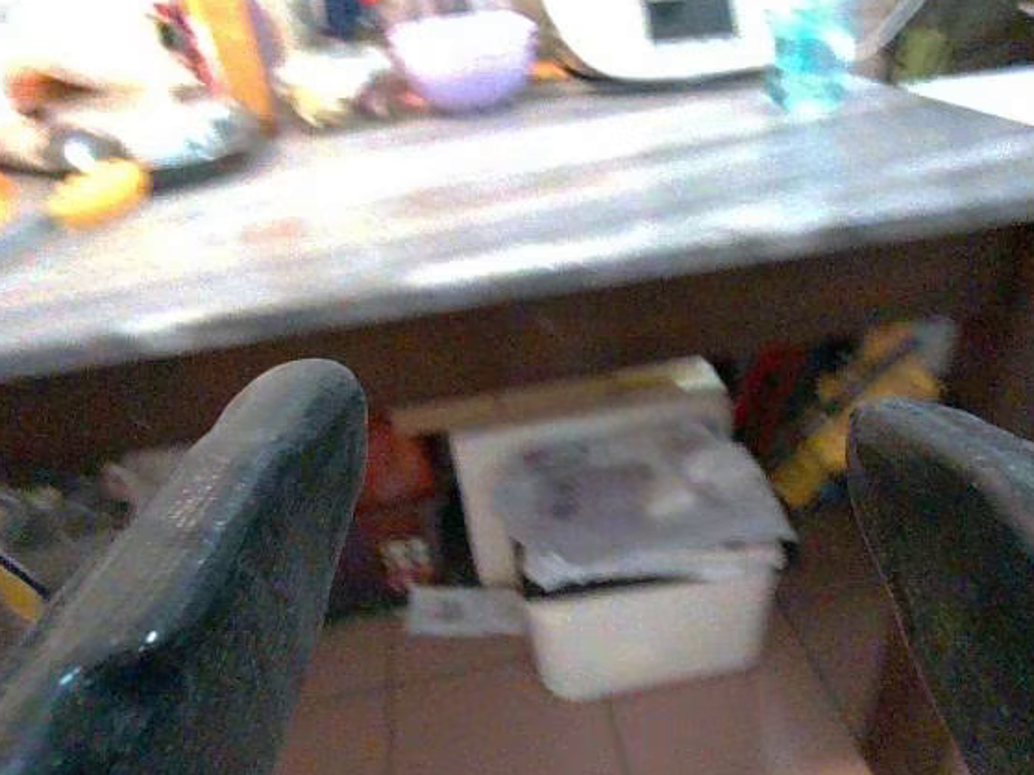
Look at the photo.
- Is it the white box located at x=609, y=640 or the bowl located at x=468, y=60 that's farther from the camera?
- That would be the white box.
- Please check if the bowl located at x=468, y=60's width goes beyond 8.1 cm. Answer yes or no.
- Yes
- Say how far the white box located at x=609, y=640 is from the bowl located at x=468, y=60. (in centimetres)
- Roughly 66 cm in a straight line.
